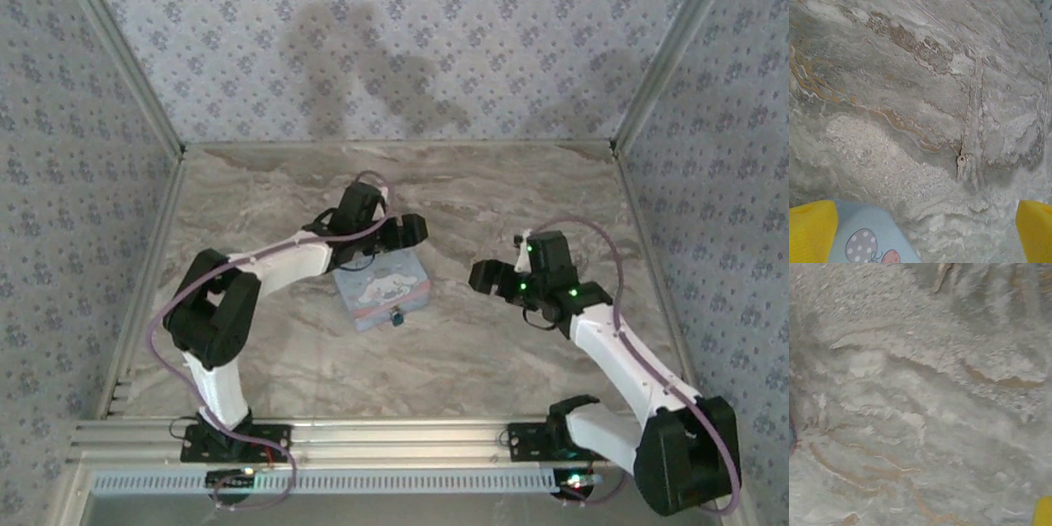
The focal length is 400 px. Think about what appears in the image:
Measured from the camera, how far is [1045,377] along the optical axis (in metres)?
0.189

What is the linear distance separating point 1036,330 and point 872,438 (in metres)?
0.102

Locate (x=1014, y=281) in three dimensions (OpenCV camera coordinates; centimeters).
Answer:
(4.5, -5.5, 19.6)

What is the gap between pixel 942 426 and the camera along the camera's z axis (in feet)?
0.678

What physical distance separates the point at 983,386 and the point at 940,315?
44mm

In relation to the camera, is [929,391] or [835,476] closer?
[929,391]

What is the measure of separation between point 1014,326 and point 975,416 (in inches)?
1.87

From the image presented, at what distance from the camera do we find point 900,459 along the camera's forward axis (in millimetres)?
215

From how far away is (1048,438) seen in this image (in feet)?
0.614

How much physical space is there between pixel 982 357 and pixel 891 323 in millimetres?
55

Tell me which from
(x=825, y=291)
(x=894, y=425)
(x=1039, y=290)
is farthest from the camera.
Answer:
(x=825, y=291)

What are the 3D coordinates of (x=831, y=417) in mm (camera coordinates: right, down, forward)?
(-53, 14, 234)

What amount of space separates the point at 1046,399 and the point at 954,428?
0.045 meters

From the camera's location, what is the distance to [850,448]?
0.227 meters

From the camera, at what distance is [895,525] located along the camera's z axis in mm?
214

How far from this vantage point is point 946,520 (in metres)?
0.203

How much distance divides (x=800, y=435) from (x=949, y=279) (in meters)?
0.128

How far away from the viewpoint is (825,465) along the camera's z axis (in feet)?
0.766

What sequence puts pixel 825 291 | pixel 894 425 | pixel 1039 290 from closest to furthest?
1. pixel 1039 290
2. pixel 894 425
3. pixel 825 291

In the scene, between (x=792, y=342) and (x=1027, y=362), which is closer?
(x=1027, y=362)

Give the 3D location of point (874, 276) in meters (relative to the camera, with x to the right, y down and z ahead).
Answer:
(-0.027, -0.069, 0.226)

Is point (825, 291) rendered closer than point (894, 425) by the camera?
No

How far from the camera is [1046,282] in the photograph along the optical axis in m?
0.191
